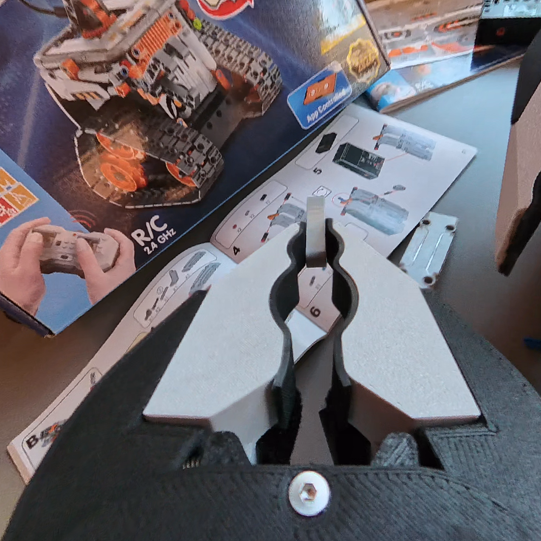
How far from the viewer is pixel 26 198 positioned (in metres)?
0.220

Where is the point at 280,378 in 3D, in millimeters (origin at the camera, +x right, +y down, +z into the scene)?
(3, 23, 73)

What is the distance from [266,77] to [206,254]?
0.134 metres

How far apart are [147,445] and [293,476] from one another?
0.027 m

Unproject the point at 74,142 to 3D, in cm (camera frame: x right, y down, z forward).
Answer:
(-11.4, -7.6, 21.9)

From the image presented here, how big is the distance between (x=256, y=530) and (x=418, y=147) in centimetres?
27.7

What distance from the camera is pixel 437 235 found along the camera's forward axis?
8.20 inches

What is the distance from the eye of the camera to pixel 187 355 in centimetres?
8.1

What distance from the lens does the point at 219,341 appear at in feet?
0.274

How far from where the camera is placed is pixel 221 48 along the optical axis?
0.226 m

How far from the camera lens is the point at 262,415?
73 millimetres

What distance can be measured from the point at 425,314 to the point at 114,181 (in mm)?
211

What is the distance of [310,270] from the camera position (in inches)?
9.09

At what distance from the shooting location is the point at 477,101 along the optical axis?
0.864 ft

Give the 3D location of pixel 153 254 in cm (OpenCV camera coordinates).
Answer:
(-7.7, -1.2, 24.7)

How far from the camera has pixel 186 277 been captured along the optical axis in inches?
9.89
